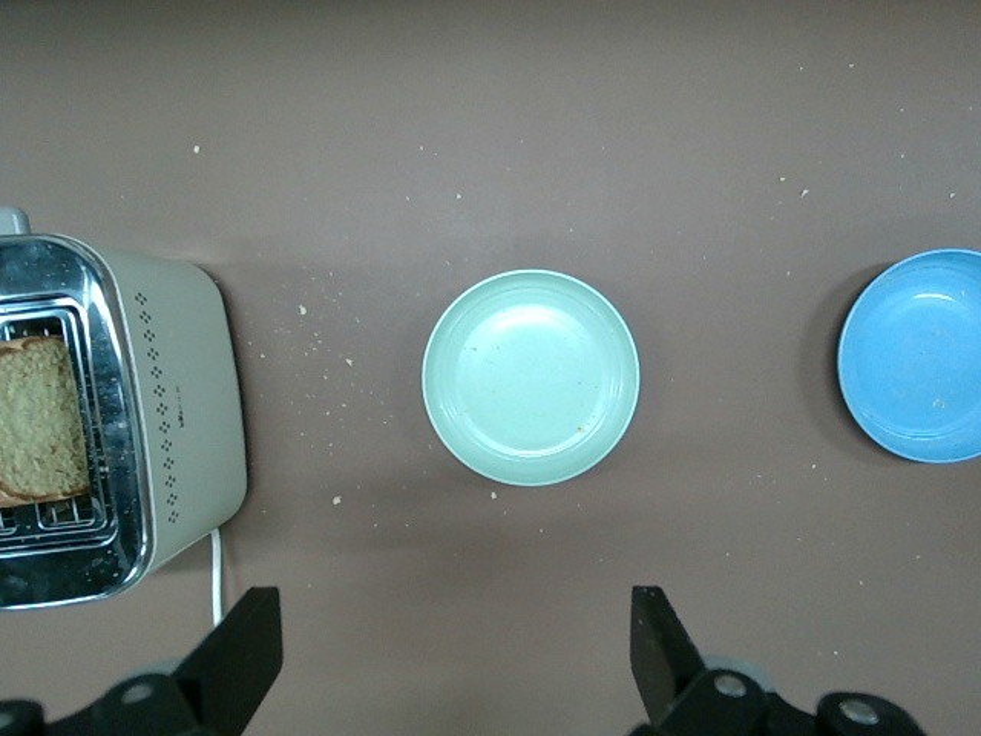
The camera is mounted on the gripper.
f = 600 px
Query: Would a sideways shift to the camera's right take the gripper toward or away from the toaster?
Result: Away from.
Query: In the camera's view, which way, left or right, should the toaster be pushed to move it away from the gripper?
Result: Left.
